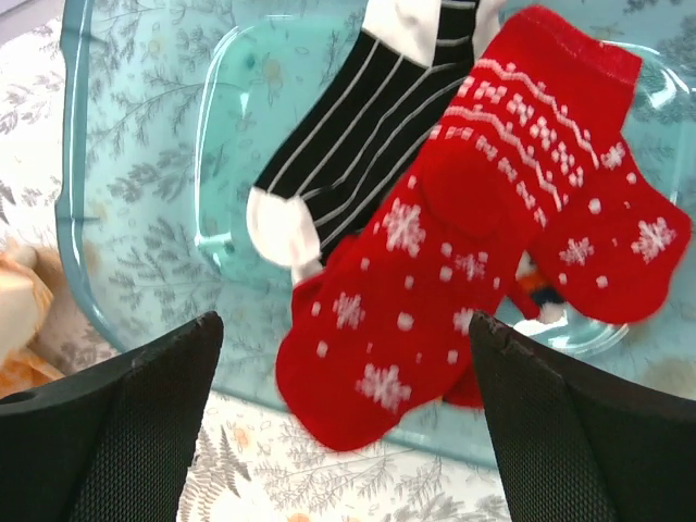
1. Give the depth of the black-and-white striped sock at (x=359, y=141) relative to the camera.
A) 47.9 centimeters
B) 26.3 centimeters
B
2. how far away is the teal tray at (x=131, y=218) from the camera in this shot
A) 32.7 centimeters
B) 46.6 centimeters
A
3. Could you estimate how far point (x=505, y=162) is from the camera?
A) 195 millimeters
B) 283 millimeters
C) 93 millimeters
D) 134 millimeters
A
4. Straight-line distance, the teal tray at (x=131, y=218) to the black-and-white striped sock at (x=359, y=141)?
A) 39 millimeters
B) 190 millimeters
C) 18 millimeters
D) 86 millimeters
B
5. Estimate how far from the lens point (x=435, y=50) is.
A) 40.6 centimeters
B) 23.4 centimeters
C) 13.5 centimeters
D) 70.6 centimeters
B
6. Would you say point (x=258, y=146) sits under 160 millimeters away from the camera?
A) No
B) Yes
A
